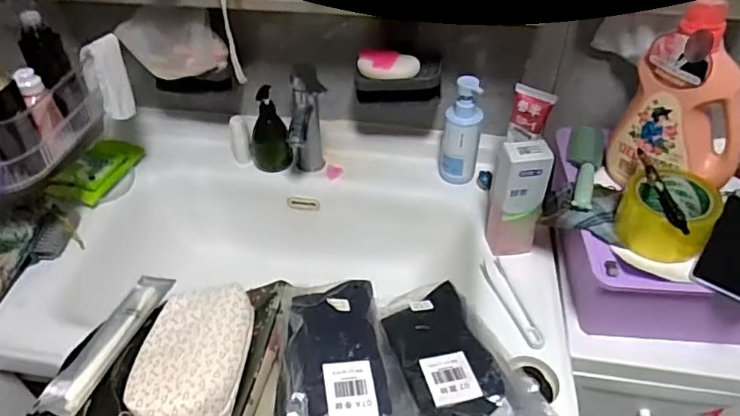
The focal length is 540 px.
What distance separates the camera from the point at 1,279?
72.4cm

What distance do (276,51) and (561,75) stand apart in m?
0.48

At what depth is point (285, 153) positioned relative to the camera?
36.51 inches

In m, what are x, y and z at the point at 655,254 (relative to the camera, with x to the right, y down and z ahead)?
(0.330, 0.054, 0.623)

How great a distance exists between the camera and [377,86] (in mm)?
802

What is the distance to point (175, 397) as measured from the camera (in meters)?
0.56

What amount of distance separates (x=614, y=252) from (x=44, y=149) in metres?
0.70

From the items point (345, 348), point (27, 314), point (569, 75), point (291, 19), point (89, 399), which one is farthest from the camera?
point (291, 19)

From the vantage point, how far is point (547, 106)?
736mm

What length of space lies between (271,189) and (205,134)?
0.506 ft

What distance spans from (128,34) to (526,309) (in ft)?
2.28

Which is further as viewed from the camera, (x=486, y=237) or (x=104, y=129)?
(x=104, y=129)

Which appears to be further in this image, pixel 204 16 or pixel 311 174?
pixel 311 174

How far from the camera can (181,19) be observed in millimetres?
799

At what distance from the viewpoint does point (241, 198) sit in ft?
3.04

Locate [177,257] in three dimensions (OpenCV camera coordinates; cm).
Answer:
(-31.7, 8.1, 88.7)

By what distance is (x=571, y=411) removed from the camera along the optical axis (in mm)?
602

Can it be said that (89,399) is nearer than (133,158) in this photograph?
Yes

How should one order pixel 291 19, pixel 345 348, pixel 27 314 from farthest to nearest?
pixel 291 19
pixel 27 314
pixel 345 348

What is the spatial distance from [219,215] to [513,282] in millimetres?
494

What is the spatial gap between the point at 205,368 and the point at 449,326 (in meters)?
0.27

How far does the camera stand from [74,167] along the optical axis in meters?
0.89

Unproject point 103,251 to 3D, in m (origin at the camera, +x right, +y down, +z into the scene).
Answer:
(-0.412, 0.068, 0.830)
